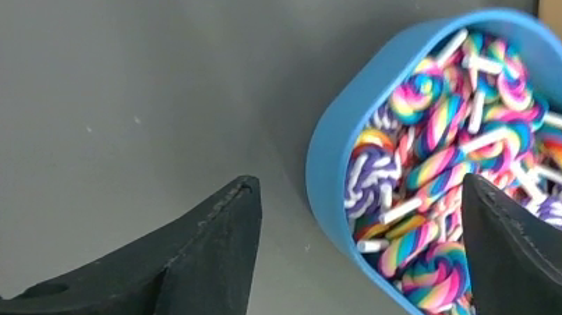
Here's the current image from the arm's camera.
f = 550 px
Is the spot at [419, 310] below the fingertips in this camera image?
Yes.
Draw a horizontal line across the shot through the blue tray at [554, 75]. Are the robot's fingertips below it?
Yes.
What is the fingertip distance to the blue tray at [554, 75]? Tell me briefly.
About 9.4 centimeters straight-line.
